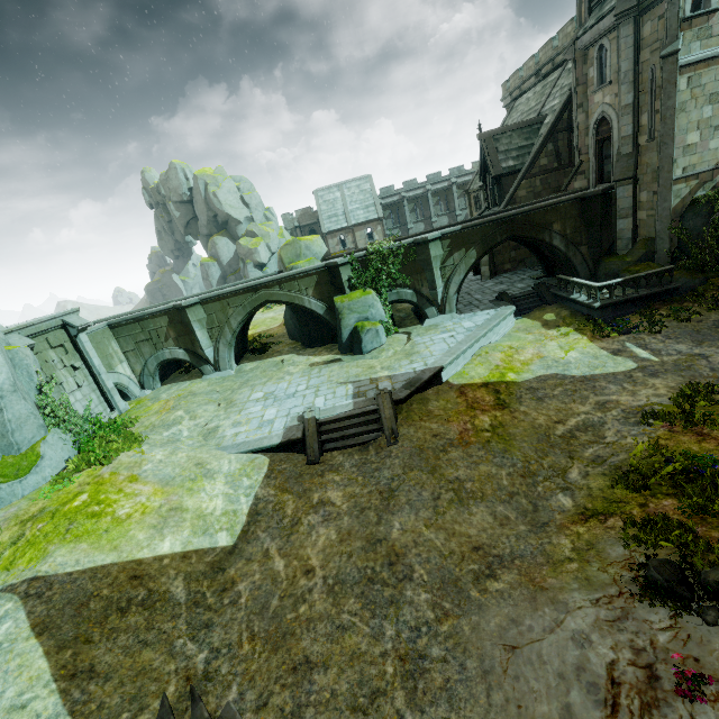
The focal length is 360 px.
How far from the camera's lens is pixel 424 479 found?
11.0 metres

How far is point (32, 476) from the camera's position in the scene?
12328 millimetres

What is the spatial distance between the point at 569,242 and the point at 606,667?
20.3m

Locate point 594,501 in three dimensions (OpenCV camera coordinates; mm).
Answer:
(6005, 3626, 9172)

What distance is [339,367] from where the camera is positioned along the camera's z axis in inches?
738

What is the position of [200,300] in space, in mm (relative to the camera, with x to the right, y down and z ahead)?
(-9355, -3471, 21156)

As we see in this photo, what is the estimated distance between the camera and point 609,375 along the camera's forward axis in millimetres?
14148

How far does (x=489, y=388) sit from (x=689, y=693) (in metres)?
10.6

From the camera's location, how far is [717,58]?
51.0 ft

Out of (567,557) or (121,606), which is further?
(121,606)

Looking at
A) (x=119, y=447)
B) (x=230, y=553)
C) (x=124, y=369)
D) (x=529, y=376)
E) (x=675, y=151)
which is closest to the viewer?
(x=230, y=553)

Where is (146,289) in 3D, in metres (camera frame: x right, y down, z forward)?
(-38.05, -12.55, 64.25)

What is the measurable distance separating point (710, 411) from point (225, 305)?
71.3ft

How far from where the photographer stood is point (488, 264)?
27.9 metres

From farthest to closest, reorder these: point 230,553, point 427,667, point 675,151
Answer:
point 675,151, point 230,553, point 427,667

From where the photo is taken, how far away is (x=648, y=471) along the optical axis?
9039 mm

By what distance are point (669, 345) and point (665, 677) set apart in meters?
14.0

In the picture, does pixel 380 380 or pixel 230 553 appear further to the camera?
pixel 380 380

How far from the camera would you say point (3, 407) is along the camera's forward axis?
39.8ft

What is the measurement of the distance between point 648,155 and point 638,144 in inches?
32.3

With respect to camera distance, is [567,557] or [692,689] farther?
[567,557]

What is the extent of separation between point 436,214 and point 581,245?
37.1 metres

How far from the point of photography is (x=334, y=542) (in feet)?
31.4
